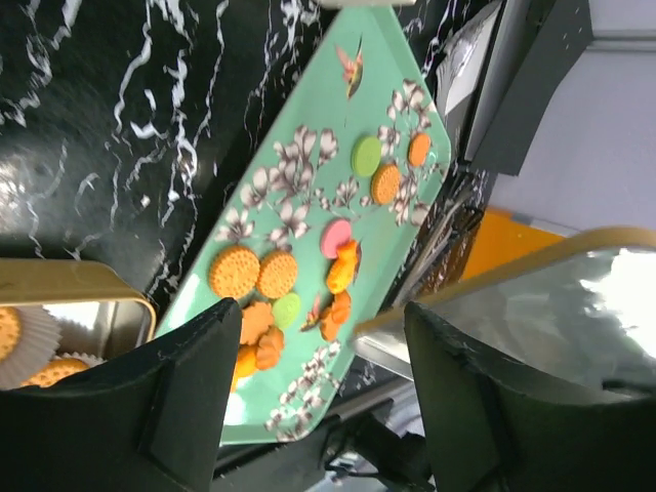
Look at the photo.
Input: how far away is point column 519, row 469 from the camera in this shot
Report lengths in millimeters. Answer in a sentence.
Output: The depth of point column 519, row 469 is 64 millimeters.
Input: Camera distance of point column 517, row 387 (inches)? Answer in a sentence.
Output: Point column 517, row 387 has a depth from the camera of 2.6 inches.
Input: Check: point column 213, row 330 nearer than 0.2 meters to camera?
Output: yes
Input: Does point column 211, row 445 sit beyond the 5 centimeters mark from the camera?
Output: yes
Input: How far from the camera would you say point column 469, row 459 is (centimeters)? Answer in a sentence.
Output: In camera coordinates, point column 469, row 459 has a depth of 8.1 centimeters.
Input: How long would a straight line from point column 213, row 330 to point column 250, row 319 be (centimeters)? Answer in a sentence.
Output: The estimated distance from point column 250, row 319 to point column 213, row 330 is 26.7 centimeters.
